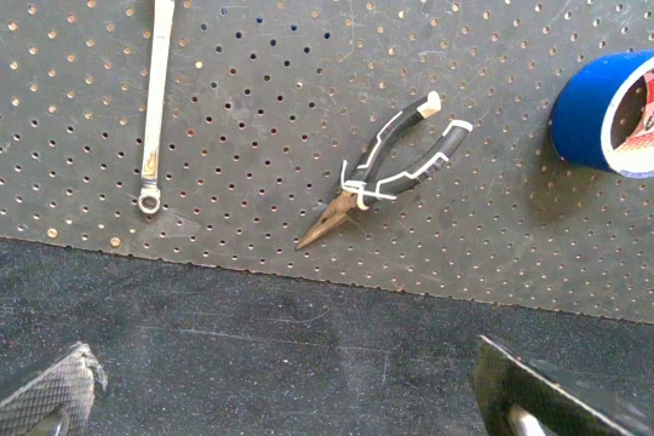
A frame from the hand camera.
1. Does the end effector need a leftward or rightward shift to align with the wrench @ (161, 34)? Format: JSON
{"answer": "left"}
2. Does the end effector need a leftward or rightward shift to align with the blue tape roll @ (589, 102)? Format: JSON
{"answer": "right"}
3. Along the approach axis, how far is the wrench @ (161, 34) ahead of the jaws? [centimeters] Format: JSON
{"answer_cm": 22.6}
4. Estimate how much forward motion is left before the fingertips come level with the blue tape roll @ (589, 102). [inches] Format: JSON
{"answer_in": 9.7}
